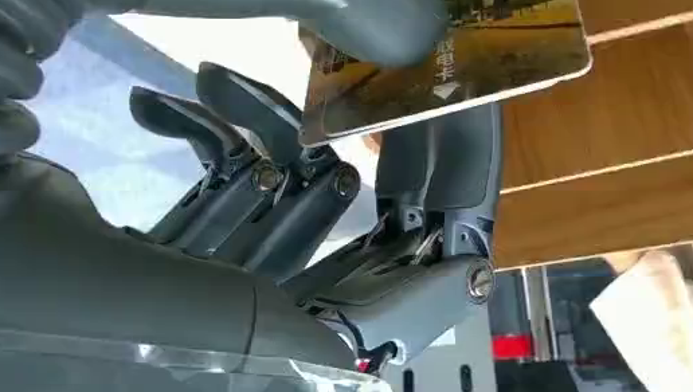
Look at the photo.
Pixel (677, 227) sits 8 inches from the camera.
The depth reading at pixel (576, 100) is 8 inches.
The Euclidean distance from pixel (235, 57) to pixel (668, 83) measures 9 inches.
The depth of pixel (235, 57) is 13 inches.
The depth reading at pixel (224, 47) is 12 inches.
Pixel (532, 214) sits 9 inches from the camera.
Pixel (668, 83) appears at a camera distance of 7 inches.
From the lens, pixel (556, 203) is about 9 inches away.
